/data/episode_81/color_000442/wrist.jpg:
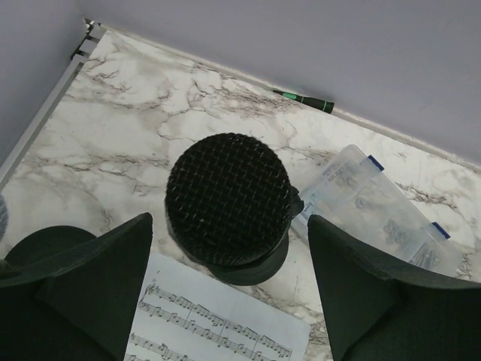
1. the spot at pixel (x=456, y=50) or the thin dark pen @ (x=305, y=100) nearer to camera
The spot at pixel (x=456, y=50) is closer.
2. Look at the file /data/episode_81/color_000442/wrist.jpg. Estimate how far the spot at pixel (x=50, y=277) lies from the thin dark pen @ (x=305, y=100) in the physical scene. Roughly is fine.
approx 43 centimetres
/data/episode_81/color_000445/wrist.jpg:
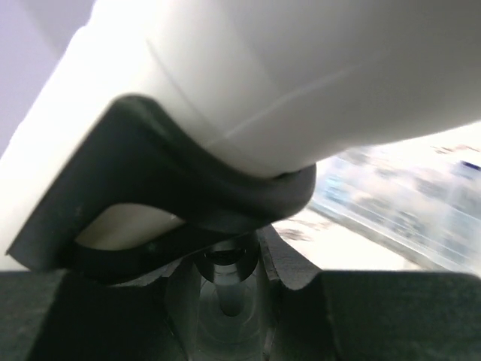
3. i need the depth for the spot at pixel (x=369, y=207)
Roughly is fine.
Close to 34 centimetres.
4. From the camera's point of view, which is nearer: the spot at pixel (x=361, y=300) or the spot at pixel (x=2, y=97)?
I'd say the spot at pixel (x=361, y=300).
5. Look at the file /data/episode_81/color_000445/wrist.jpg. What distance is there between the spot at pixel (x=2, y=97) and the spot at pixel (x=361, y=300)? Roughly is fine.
It comes to 45 centimetres.
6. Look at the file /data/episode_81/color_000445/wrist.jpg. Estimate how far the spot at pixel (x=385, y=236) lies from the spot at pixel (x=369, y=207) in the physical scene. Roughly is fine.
My estimate is 4 centimetres.
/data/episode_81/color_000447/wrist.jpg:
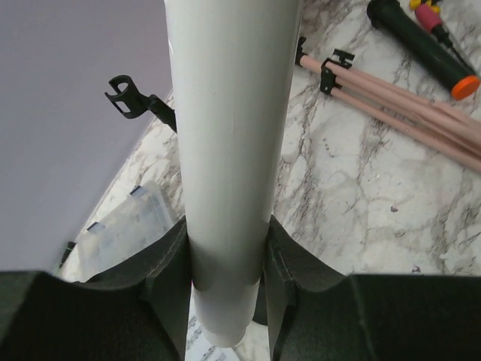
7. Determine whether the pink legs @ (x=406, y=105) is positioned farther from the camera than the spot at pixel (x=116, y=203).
No
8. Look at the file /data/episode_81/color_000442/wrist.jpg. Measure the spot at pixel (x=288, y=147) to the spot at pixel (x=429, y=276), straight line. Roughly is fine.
Roughly 36 centimetres.
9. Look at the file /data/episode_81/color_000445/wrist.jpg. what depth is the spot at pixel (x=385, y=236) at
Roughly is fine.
33 centimetres, roughly.
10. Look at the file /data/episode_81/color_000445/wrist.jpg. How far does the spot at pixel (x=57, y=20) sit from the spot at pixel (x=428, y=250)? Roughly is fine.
roughly 55 centimetres
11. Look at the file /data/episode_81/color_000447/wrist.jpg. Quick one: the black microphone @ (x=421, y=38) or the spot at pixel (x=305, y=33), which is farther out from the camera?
I think the spot at pixel (x=305, y=33).
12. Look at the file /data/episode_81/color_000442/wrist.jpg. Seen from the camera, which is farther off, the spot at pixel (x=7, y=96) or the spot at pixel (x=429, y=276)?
Probably the spot at pixel (x=7, y=96).
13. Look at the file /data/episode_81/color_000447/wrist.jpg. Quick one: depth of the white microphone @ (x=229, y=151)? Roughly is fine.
8 centimetres from the camera.
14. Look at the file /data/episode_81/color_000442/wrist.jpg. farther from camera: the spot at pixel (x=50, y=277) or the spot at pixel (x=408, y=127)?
Looks like the spot at pixel (x=408, y=127).
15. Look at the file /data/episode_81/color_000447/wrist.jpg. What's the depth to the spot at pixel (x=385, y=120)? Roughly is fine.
I'd estimate 43 centimetres.
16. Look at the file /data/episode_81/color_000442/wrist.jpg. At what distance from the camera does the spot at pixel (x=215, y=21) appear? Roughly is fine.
39 centimetres or so.
